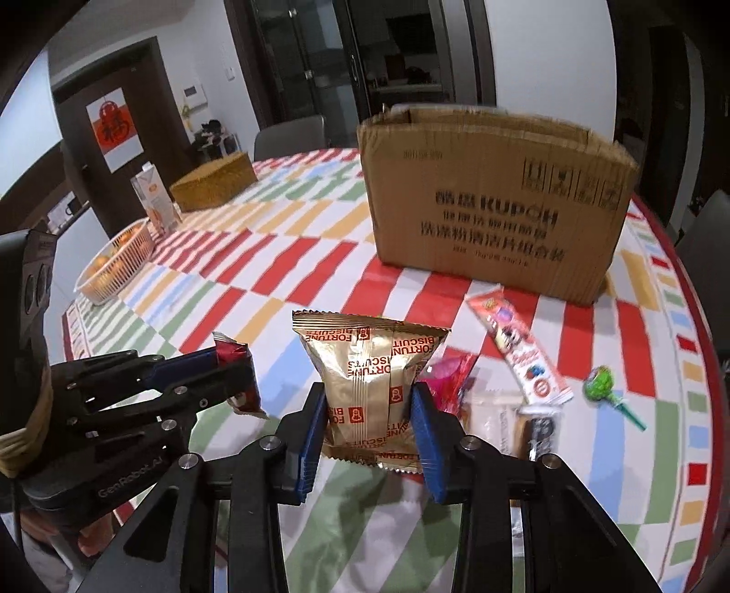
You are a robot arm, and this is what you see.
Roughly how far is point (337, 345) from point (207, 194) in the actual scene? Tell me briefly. My estimate is 68.6 cm.
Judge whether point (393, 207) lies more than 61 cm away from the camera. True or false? False.
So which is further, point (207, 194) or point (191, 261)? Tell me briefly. I think point (207, 194).
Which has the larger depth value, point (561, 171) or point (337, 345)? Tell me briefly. Farther: point (561, 171)
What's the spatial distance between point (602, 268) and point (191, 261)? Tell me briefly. My estimate is 57.7 cm.
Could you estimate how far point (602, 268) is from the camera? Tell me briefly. The camera is 17.9 cm from point (602, 268).
